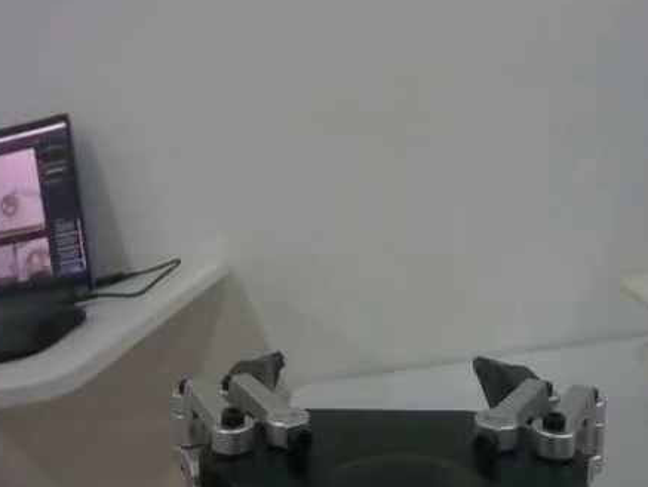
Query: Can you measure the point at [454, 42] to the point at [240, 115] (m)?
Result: ~0.303 m
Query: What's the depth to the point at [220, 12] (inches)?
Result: Close to 26.4 in.
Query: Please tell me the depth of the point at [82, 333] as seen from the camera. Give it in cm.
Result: That's 51.0 cm.
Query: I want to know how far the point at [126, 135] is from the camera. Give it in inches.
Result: Looks like 28.6 in.
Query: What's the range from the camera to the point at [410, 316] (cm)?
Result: It's about 70.3 cm away.
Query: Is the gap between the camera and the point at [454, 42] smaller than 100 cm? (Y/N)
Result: Y
